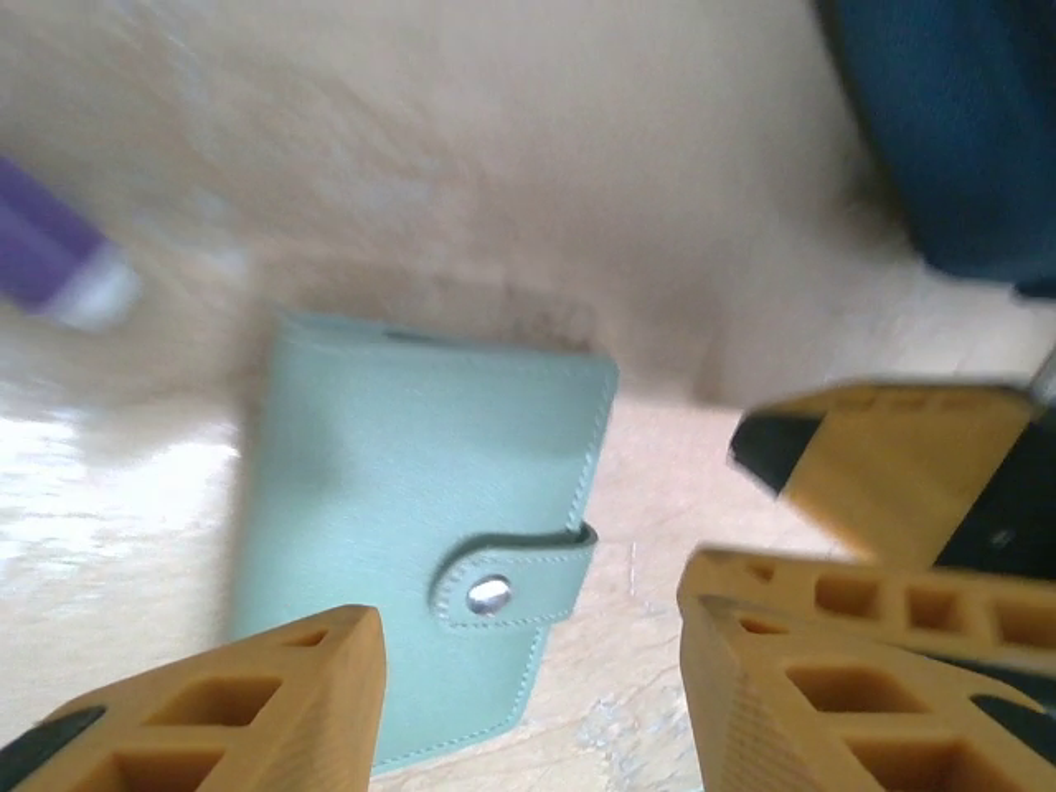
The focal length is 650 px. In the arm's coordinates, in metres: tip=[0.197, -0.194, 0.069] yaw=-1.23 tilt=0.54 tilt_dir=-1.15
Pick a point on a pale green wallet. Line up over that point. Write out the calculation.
Pale green wallet: pixel (414, 497)
Going straight down, the gripper lands at: (417, 493)
Gap right in the picture ≈ 0.000 m
Gap up in the picture ≈ -0.001 m
Picture right, in the arm's axes = (cos(yaw), sin(yaw)) = (cos(-1.23), sin(-1.23)) = (0.334, -0.942)
Picture up, in the arm's axes = (-sin(yaw), cos(yaw)) = (0.942, 0.334)
Move = gap right * picture right + gap up * picture up = 0.000 * (0.334, -0.942) + (-0.001) * (0.942, 0.334) = (-0.001, 0.000) m
Goal = tip + move = (0.197, -0.194) + (-0.001, 0.000) = (0.196, -0.194) m
Distance to move = sqrt((-0.001)^2 + 0.000^2) = 0.001 m
Lined up already (within 0.02 m)? 0.001 < 0.02, so yes
